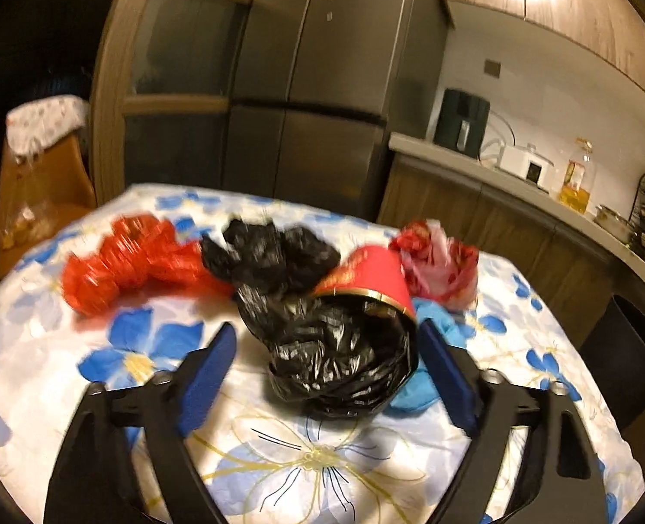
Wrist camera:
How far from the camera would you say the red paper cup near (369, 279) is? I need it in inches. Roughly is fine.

6

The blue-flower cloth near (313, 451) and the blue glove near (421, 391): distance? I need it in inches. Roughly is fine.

3

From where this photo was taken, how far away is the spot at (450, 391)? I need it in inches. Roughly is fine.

3

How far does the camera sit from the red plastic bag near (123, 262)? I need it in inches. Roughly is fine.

6

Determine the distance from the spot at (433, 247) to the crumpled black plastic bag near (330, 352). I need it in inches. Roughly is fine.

6

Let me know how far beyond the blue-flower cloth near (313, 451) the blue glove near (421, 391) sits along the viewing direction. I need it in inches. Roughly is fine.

1

